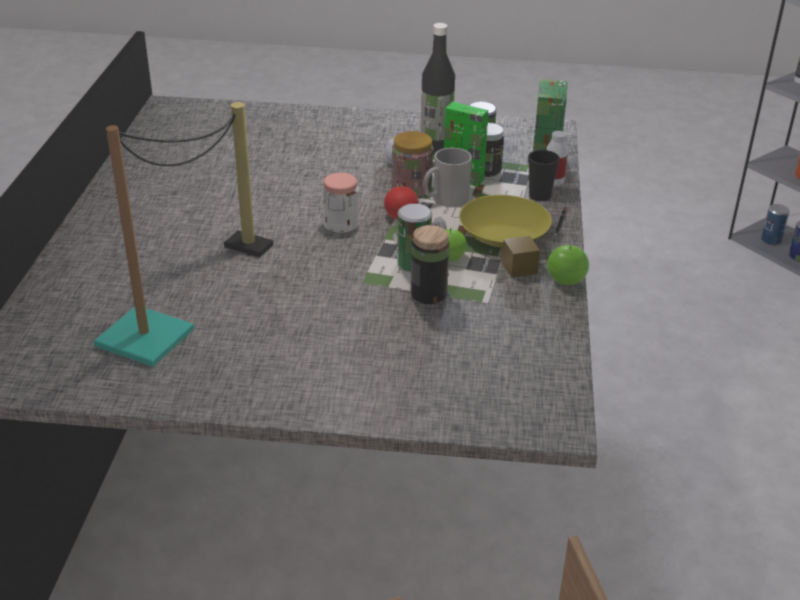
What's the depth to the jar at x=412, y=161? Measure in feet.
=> about 7.5 ft
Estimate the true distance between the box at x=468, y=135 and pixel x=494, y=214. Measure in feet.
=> about 0.6 ft
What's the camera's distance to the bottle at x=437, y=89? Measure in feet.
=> about 7.9 ft
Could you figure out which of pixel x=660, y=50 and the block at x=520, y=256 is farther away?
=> pixel x=660, y=50
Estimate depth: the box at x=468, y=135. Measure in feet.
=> about 7.6 ft
